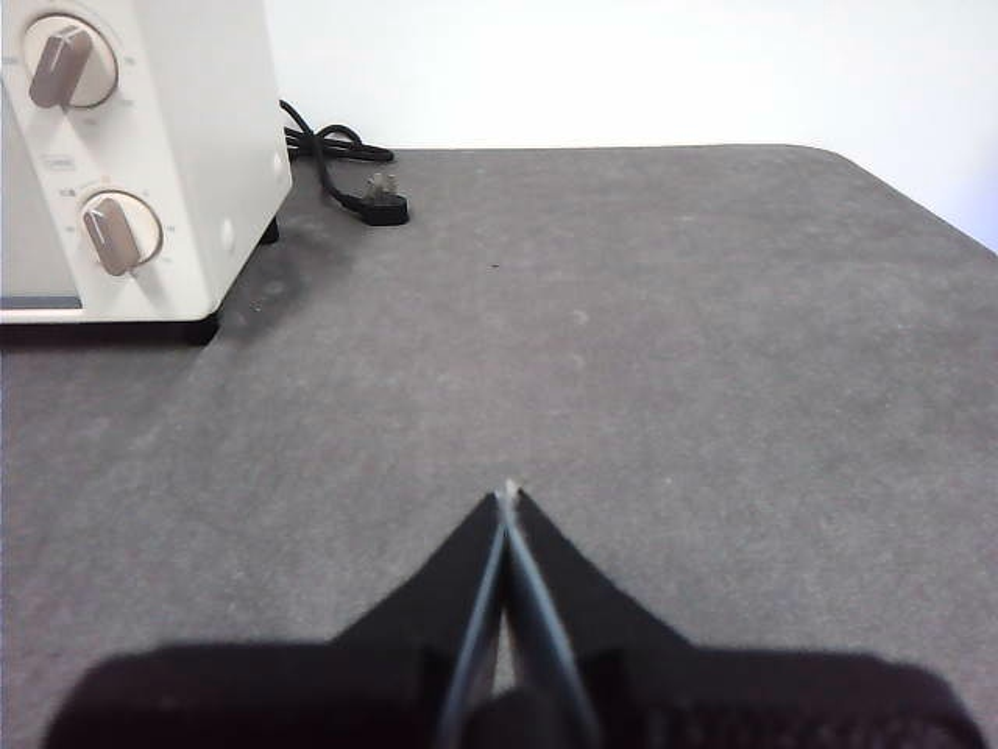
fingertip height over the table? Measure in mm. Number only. 117
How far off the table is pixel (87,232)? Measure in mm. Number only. 80
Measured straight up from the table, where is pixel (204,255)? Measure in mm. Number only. 58
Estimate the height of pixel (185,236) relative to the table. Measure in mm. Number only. 73
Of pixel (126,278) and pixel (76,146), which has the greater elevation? pixel (76,146)
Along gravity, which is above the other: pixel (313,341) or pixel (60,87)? pixel (60,87)
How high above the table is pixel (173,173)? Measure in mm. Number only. 104
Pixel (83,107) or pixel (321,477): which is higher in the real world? pixel (83,107)
